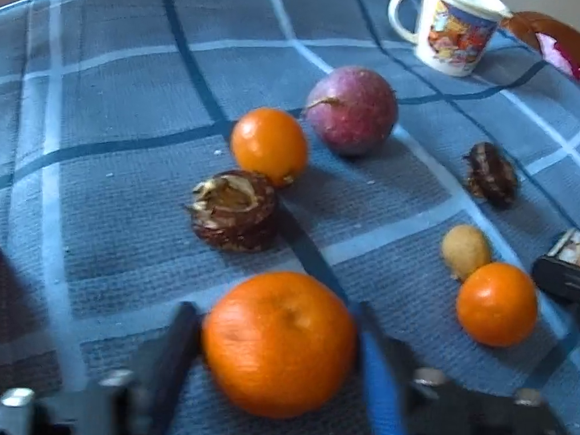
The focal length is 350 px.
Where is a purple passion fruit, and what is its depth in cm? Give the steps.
Pixel: (352, 111)
Opposite edges: (323, 77), (384, 143)
Size in pixels = sqrt((384 - 323)**2 + (143 - 77)**2) = 90 px
Physical size ~ 4.7 cm
Depth = focal length * physical size / size in pixels = 350 * 4.7 / 90 = 18.3 cm
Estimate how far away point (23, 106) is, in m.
0.19
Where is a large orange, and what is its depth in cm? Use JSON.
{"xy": [278, 341], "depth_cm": 8.8}
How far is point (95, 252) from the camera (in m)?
0.13
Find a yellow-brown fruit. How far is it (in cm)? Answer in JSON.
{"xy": [466, 252], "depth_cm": 13.9}
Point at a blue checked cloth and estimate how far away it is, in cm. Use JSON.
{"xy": [101, 105], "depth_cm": 19.7}
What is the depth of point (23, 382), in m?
0.09
